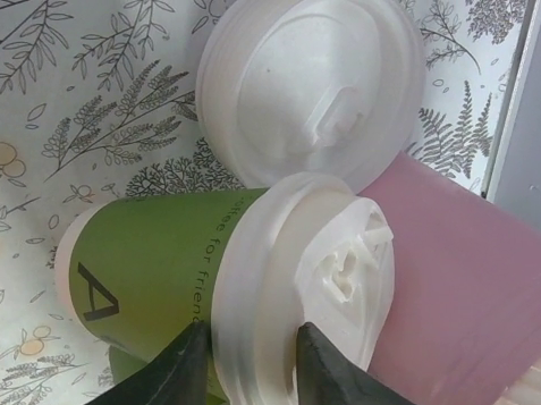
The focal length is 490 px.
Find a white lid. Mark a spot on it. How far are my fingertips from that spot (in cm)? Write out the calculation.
Where the fingertips would meet: at (251, 333), depth ≈ 14.9 cm
White lid: at (311, 64), depth ≈ 19.3 cm
Forward = object depth - fingertip depth = 19.3 - 14.9 = 4.4 cm
Right of the fingertips ≈ 2.3 cm
Down from the fingertips ≈ -10.1 cm
Distance = √(forward² + right² + down²) = √(4.4² + 2.3² + (-10.1)²) = 11.3 cm
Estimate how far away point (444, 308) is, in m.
0.19
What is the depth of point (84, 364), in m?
0.28
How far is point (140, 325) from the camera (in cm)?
17.3
